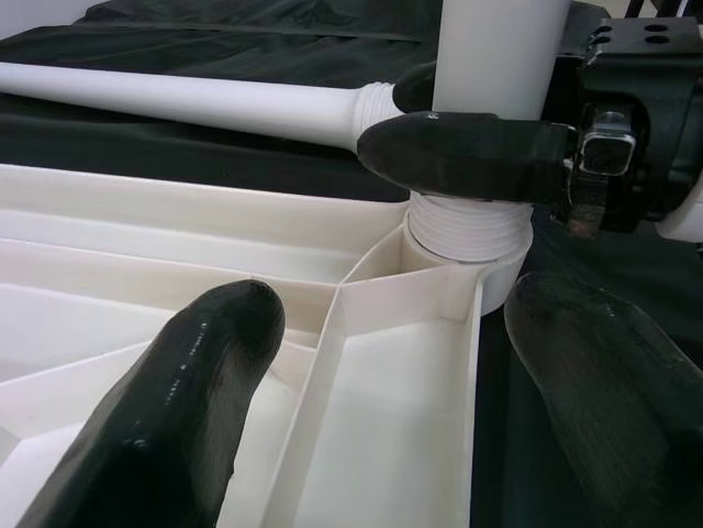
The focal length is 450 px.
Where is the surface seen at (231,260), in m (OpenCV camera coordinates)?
(-0.059, -0.002, 0.223)

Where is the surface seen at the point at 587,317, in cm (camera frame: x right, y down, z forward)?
(4.0, 0.9, 7.4)

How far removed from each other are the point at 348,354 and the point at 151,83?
0.270m

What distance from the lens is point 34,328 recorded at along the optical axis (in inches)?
7.77

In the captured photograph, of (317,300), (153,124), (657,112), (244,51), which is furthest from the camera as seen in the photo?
(244,51)

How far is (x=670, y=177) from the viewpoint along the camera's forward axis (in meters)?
0.124

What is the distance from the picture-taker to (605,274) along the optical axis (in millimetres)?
213

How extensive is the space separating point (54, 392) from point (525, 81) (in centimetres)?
18.7

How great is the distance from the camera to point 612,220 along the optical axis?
0.140 meters

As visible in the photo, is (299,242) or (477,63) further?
(299,242)

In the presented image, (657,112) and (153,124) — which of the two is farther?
(153,124)

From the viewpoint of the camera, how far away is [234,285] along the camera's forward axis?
0.307 ft

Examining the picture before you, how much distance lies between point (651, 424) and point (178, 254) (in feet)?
0.695

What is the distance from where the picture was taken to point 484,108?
5.68 inches

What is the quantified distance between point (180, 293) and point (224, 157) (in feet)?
0.425

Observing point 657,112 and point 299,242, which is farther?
point 299,242

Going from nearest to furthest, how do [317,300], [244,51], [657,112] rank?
[657,112] < [317,300] < [244,51]

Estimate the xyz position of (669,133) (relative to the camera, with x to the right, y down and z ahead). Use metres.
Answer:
(0.088, -0.036, 0.121)

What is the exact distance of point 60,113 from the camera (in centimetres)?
36.3

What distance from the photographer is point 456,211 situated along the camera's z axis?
16.7 centimetres

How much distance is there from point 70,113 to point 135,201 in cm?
19.2

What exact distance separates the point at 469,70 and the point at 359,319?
0.102 metres

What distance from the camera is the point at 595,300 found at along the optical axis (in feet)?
0.252
